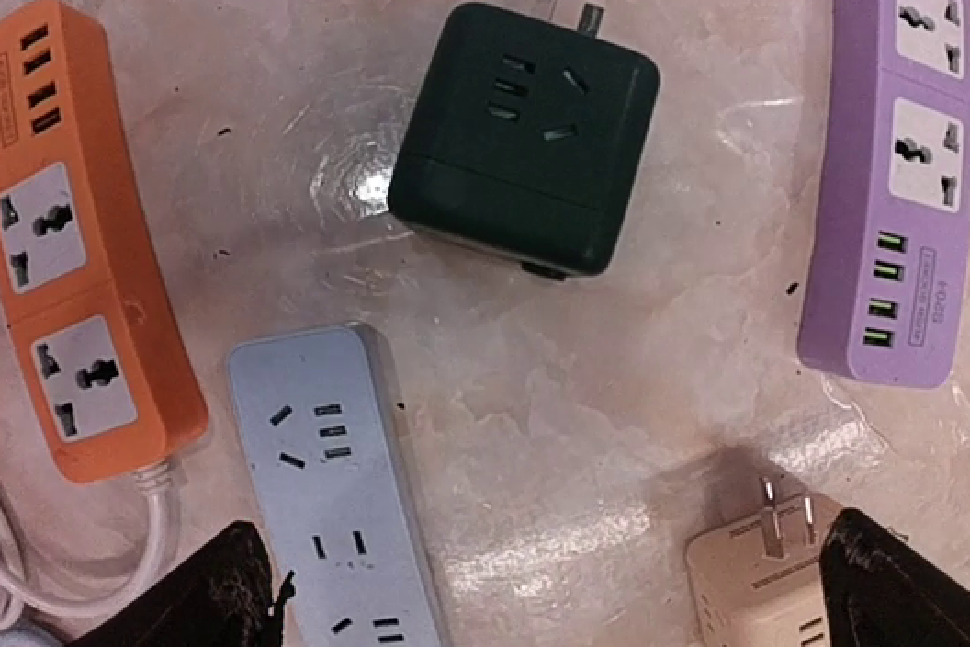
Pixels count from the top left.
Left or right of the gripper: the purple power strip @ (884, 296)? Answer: Relative to the end effector, the purple power strip falls on the right.
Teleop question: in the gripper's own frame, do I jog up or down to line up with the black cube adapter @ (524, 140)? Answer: To aim directly at the black cube adapter @ (524, 140), the end effector must shift, in its own frame, up.
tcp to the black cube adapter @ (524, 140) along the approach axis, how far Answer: The approach depth from the fingertips to the black cube adapter @ (524, 140) is about 3.3 in.
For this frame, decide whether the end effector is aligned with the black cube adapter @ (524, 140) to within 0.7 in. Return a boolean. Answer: false
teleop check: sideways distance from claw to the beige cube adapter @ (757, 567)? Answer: The side-to-side move that centers the gripper on the beige cube adapter @ (757, 567) is 2.6 in right.
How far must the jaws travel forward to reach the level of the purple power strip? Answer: The axial distance from the jaws to the purple power strip is 3.8 in.
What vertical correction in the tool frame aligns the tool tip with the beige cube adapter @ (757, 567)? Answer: Measured in the wrist cam image, the beige cube adapter @ (757, 567)'s vertical distance from the end effector's aim line is 3.1 in down.
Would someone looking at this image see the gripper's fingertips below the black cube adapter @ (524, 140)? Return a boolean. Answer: True.
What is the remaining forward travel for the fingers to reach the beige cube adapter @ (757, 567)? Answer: The gripper's remaining advance to be level with the beige cube adapter @ (757, 567) is 1.9 in.
